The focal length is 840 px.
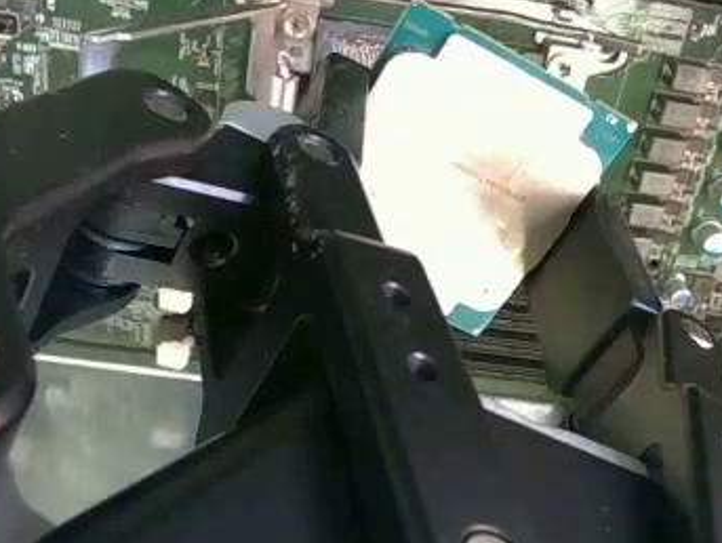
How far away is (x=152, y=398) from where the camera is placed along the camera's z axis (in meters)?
0.26

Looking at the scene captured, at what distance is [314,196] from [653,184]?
0.15 m

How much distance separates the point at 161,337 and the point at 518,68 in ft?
0.51

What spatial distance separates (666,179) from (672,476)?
0.510 feet

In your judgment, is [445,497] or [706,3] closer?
[445,497]

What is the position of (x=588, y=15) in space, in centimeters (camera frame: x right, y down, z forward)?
(5.9, -6.7, 21.0)

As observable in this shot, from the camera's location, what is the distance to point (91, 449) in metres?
0.24

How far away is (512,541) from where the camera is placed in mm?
66

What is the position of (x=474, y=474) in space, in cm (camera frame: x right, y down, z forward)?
(1.0, 1.7, 7.0)

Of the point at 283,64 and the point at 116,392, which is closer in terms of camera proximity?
the point at 283,64

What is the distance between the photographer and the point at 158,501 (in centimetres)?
6.6

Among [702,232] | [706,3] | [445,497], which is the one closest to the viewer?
[445,497]

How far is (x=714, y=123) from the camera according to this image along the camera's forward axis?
0.737 ft

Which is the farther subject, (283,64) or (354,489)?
(283,64)

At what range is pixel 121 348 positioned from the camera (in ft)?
0.90

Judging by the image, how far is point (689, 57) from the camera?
0.21 metres

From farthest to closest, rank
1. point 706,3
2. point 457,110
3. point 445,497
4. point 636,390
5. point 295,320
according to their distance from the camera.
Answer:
point 706,3 → point 457,110 → point 636,390 → point 295,320 → point 445,497

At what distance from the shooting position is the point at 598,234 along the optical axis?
0.14 m

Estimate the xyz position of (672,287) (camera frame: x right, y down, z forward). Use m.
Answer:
(0.095, 0.005, 0.250)

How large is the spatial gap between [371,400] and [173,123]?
4.7 cm

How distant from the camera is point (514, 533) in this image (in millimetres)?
67
